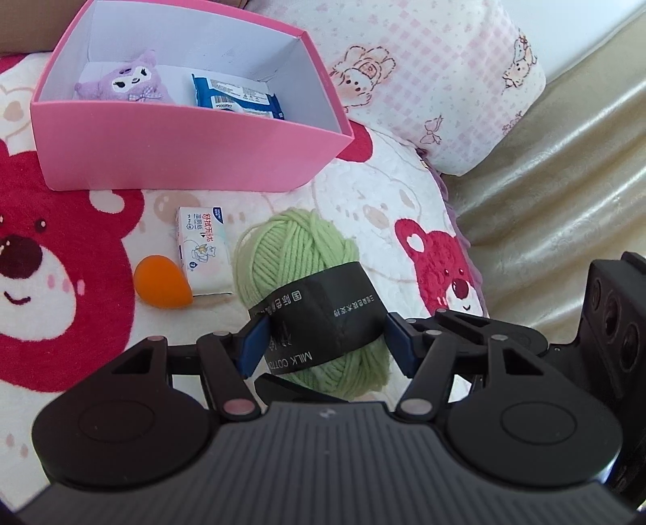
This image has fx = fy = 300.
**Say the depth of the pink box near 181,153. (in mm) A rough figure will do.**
approx. 221 mm

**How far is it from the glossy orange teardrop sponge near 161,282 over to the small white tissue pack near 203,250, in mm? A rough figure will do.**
approx. 52 mm

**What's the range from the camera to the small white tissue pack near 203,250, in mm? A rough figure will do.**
approx. 246 mm

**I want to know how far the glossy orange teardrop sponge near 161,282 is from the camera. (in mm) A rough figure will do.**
approx. 204 mm

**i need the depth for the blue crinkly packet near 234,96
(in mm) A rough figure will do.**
approx. 330 mm

